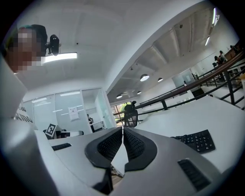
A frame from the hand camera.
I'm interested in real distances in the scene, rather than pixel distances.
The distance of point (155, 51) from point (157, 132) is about 4.11 m.
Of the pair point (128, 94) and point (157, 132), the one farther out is point (128, 94).
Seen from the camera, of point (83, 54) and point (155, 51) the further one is point (155, 51).
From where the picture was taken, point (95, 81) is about 2.29 m away.
